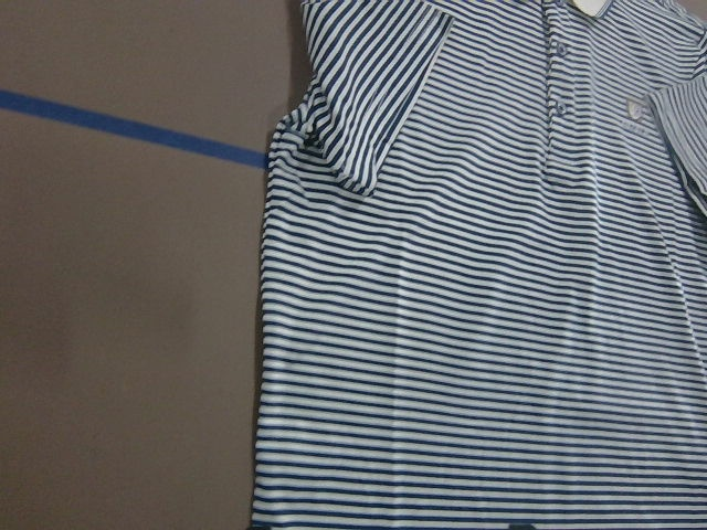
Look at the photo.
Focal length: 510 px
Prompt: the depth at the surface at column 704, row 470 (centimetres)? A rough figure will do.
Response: 41

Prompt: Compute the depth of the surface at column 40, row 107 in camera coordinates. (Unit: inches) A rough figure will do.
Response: 10

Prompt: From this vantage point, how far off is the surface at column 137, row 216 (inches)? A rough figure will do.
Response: 11

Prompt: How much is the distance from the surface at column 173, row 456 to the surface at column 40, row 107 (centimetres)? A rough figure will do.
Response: 19

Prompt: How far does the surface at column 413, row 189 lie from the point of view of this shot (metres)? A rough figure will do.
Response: 0.34

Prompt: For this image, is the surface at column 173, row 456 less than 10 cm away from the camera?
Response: no

